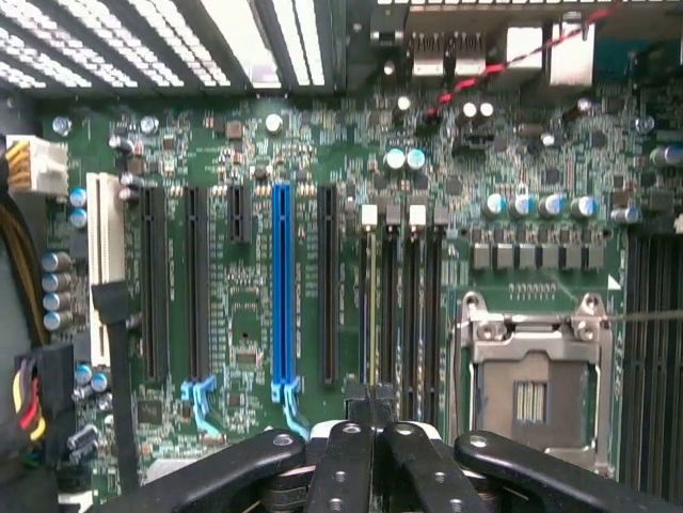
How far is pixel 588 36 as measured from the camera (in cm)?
16.3

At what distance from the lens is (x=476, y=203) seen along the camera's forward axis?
196 millimetres

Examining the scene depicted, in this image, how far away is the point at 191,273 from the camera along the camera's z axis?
0.644 ft

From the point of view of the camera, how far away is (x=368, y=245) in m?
0.186

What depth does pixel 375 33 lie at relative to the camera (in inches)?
6.61

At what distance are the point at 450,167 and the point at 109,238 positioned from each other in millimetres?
159

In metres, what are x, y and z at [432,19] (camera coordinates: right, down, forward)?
(0.036, -0.095, 0.164)

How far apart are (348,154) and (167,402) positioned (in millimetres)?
148

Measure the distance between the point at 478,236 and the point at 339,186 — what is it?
6.9 cm

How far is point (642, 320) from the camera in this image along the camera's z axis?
0.196 meters

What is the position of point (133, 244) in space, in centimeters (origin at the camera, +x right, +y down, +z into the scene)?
(-9.9, -0.8, 20.0)

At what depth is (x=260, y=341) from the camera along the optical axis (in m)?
0.201

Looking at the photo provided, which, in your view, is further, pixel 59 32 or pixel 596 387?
pixel 596 387

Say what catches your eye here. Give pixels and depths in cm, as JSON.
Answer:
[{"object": "metal-framed processor socket", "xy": [534, 386], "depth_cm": 19.7}, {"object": "motherboard", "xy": [257, 322], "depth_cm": 20.1}]

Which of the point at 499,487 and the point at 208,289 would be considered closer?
the point at 499,487

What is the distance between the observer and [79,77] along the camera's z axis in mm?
174

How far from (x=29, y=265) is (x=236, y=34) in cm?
14.1

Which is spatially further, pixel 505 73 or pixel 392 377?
pixel 392 377
